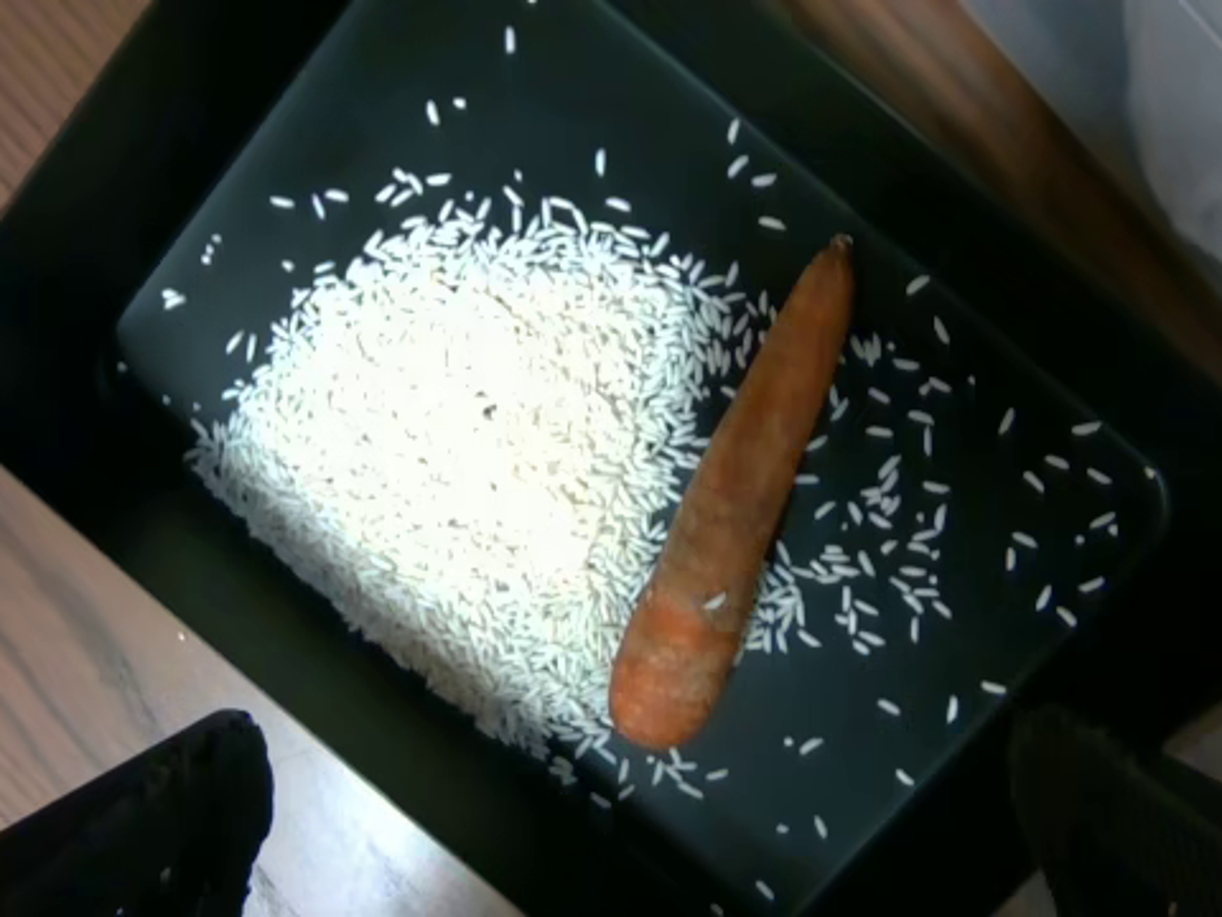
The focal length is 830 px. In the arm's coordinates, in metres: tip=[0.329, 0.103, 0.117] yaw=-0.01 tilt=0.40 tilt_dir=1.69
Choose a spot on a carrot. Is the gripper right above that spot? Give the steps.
Carrot: pixel (688, 625)
Where the gripper would land: (654, 576)
Error right in the image ≈ 0.008 m
Error up in the image ≈ -0.011 m
Image right, in the arm's axes = (cos(yaw), sin(yaw)) = (cos(-0.01), sin(-0.01)) = (1.000, -0.010)
Image up, in the arm's axes = (-sin(yaw), cos(yaw)) = (0.010, 1.000)
Move = error right × image right + error up × image up = 0.008 × (1.000, -0.010) + (-0.011) × (0.010, 1.000) = (0.008, -0.011) m
Target = tip + move = (0.329, 0.103) + (0.008, -0.011) = (0.337, 0.092) m
Length of the move = √(0.008² + (-0.011)²) = 0.014 m
Lined up (within 0.02 m)? 0.014 < 0.02, so yes
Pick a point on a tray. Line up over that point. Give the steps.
Tray: pixel (217, 136)
Where the gripper would land: (654, 576)
Error right in the image ≈ -0.116 m
Error up in the image ≈ 0.110 m
Image right, in the arm's axes = (cos(yaw), sin(yaw)) = (cos(-0.01), sin(-0.01)) = (1.000, -0.010)
Image up, in the arm's axes = (-sin(yaw), cos(yaw)) = (0.010, 1.000)
Move = error right × image right + error up × image up = -0.116 × (1.000, -0.010) + 0.110 × (0.010, 1.000) = (-0.115, 0.111) m
Target = tip + move = (0.329, 0.103) + (-0.115, 0.111) = (0.214, 0.214) m
Length of the move = √((-0.115)² + 0.111²) = 0.160 m
Lined up to begin with (within 0.02 m)? 0.160 ≥ 0.02, so no
